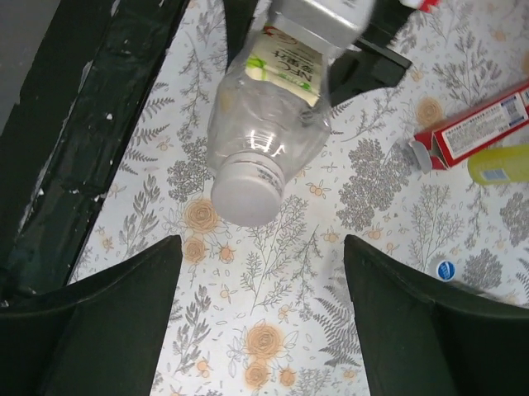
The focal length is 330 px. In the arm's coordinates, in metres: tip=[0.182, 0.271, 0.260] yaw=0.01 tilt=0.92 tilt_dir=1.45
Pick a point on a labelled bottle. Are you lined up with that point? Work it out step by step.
Labelled bottle: at (269, 127)
Spot straight below the gripper: (230, 224)
Offset right in the image: about 0.010 m
Offset up in the image: about 0.062 m
Image right, in the arm's axes = (cos(yaw), sin(yaw)) = (cos(0.01), sin(0.01)) = (1.000, 0.010)
Image up, in the arm's axes = (-sin(yaw), cos(yaw)) = (-0.010, 1.000)
Move = offset right * image right + offset up * image up = 0.010 * (1.000, 0.010) + 0.062 * (-0.010, 1.000) = (0.009, 0.062) m
Goal = tip + move = (0.182, 0.271) + (0.009, 0.062) = (0.191, 0.333) m
Length of the move = sqrt(0.009^2 + 0.062^2) = 0.063 m
Lined up (within 0.02 m)? 0.063 >= 0.02, so no
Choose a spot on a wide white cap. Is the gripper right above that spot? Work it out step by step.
Wide white cap: at (249, 185)
Spot straight below the gripper: (230, 224)
Offset right in the image: about -0.004 m
Offset up in the image: about 0.028 m
Image right, in the arm's axes = (cos(yaw), sin(yaw)) = (cos(0.01), sin(0.01)) = (1.000, 0.010)
Image up, in the arm's axes = (-sin(yaw), cos(yaw)) = (-0.010, 1.000)
Move = offset right * image right + offset up * image up = -0.004 * (1.000, 0.010) + 0.028 * (-0.010, 1.000) = (-0.004, 0.028) m
Goal = tip + move = (0.182, 0.271) + (-0.004, 0.028) = (0.178, 0.299) m
Length of the move = sqrt((-0.004)^2 + 0.028^2) = 0.028 m
Lined up (within 0.02 m)? 0.028 >= 0.02, so no
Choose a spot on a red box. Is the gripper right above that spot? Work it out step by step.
Red box: at (456, 138)
Spot straight below the gripper: (230, 224)
Offset right in the image: about 0.272 m
Offset up in the image: about 0.105 m
Image right, in the arm's axes = (cos(yaw), sin(yaw)) = (cos(0.01), sin(0.01)) = (1.000, 0.010)
Image up, in the arm's axes = (-sin(yaw), cos(yaw)) = (-0.010, 1.000)
Move = offset right * image right + offset up * image up = 0.272 * (1.000, 0.010) + 0.105 * (-0.010, 1.000) = (0.271, 0.108) m
Goal = tip + move = (0.182, 0.271) + (0.271, 0.108) = (0.453, 0.379) m
Length of the move = sqrt(0.271^2 + 0.108^2) = 0.292 m
Lined up (within 0.02 m)? 0.292 >= 0.02, so no
